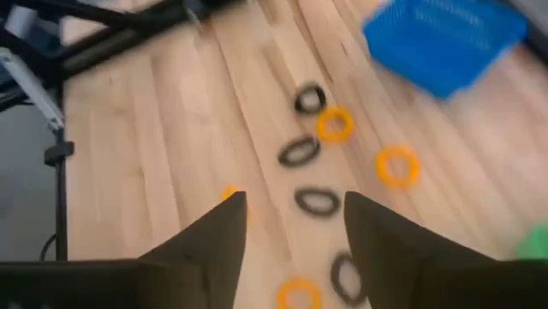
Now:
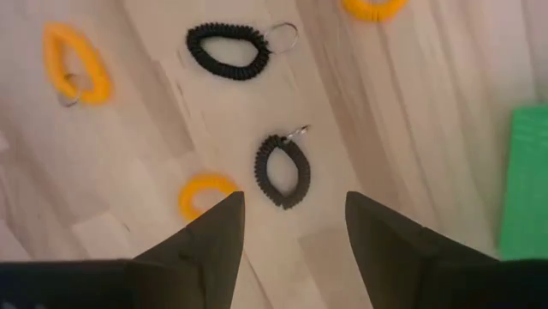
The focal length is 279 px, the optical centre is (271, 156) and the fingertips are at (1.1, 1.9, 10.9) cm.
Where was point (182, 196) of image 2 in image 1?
[280, 294]
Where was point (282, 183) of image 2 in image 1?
[351, 288]
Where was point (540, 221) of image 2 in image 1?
out of view
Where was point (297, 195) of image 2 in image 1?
[361, 298]
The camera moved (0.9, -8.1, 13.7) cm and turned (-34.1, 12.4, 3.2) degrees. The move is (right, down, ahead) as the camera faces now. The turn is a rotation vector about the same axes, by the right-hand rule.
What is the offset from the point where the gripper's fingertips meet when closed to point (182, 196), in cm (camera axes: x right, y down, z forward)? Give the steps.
In image 1: (280, 294)
Lens distortion: small
Corrected for the turn = (280, 294) rotated by (34.1, -12.4, -3.2) degrees = (222, 119)
Shift in y = 119 - 196 = -77 px
Pixels from centre = 119 - 156 = -37 px
Depth = (focal length × move down - pixels from centre × move ahead) / shift = (279 × (-8.1) - (-37) × 13.7) / (-77) = (-2259.9 - (-506.9)) / (-77) = -1753 / (-77) = 22.8 cm
Right of the camera = (x - centre x) × depth / focal length = (182 - 271) × 22.8 / 279 = -7.3 cm
Down from the camera = (y - centre y) × depth / focal length = (196 - 156) × 22.8 / 279 = 3.3 cm
From the fingertips = (right, down, depth) - fingertips = (-7.3, 3.3, 22.8) - (1.1, 1.9, 10.9) = (-8.4, 1.4, 11.9) cm
Is that point where the fingertips would close? no
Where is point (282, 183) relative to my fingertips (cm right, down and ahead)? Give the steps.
In image 1: (351, 288)
Lens distortion: small
Corrected for the turn = (351, 288) rotated by (34.1, -12.4, -3.2) degrees = (285, 109)
Shift in y = 109 - 183 = -74 px
Pixels from centre = 109 - 156 = -47 px
Depth = (focal length × move down - pixels from centre × move ahead) / shift = (279 × (-8.1) - (-47) × 13.7) / (-74) = (-2259.9 - (-643.9)) / (-74) = -1616 / (-74) = 21.8 cm
Right of the camera = (x - centre x) × depth / focal length = (282 - 271) × 21.8 / 279 = 0.9 cm
Down from the camera = (y - centre y) × depth / focal length = (183 - 156) × 21.8 / 279 = 2.1 cm
From the fingertips = (right, down, depth) - fingertips = (0.9, 2.1, 21.8) - (1.1, 1.9, 10.9) = (-0.2, 0.2, 10.9) cm
Is that point where the fingertips would close? no
